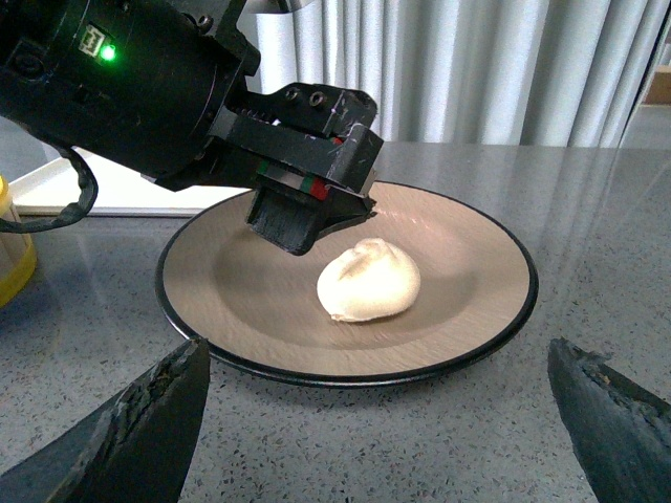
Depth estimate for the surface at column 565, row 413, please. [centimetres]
9.2 cm

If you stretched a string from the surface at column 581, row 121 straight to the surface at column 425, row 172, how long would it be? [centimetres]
28.8 cm

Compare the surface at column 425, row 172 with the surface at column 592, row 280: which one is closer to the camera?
The surface at column 592, row 280

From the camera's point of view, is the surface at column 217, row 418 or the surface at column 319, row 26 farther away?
The surface at column 319, row 26

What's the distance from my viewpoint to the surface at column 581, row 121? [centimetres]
62.3 cm

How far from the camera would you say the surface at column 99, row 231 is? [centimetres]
38.5 cm

